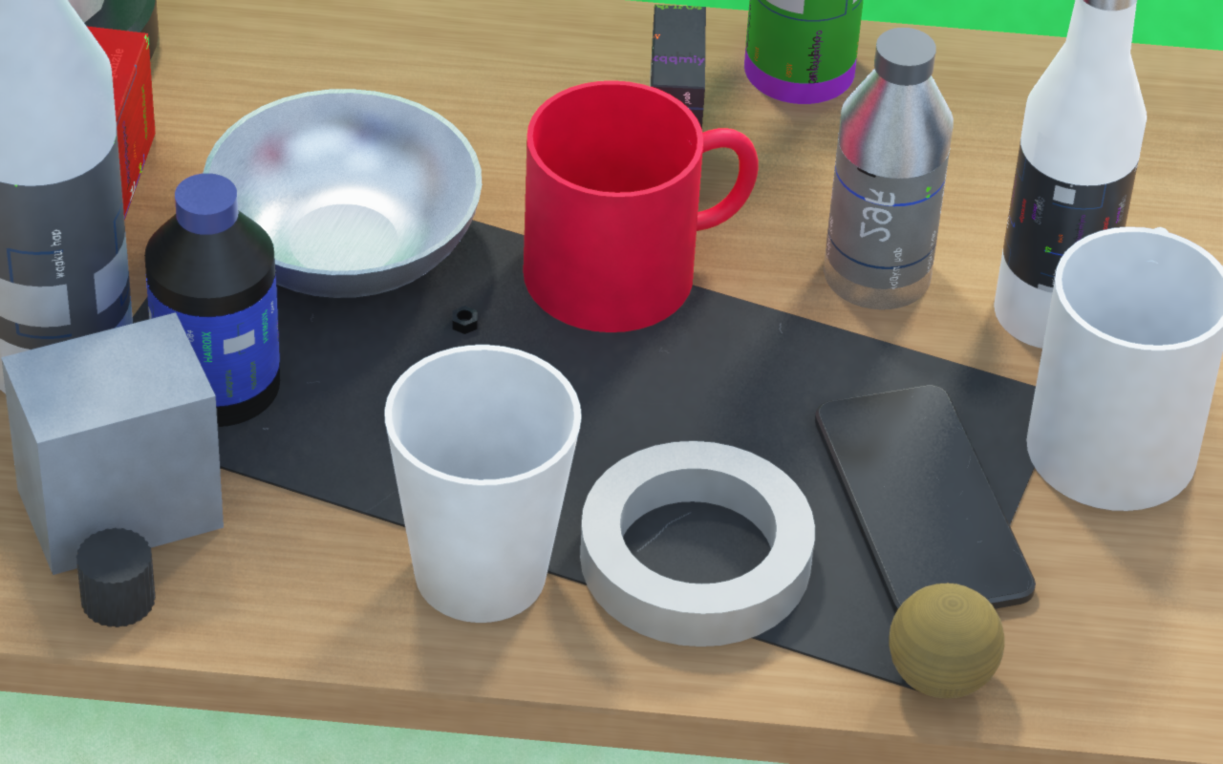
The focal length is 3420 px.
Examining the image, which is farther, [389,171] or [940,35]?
[940,35]

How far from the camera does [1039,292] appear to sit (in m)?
1.761

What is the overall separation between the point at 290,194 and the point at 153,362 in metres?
0.236

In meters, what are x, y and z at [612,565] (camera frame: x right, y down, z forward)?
(0.001, 0.088, 1.633)

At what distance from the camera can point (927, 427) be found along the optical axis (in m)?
1.728

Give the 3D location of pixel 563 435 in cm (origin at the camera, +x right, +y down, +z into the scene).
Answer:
(-2.3, 2.5, 160.5)

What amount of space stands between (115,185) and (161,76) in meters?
0.266

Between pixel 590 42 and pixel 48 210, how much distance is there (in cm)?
42.3

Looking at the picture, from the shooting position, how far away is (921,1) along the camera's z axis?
7.185 ft

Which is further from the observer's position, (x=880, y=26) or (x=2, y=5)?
(x=880, y=26)

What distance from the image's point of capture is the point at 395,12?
1961mm

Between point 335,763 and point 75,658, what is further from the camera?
point 335,763

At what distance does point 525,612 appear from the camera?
1.644m

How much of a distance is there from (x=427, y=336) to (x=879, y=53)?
276mm

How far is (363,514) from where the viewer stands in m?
1.685

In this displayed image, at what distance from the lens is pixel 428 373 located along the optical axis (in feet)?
5.271

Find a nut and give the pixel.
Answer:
(465, 315)

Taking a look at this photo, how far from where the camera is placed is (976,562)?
1665 mm
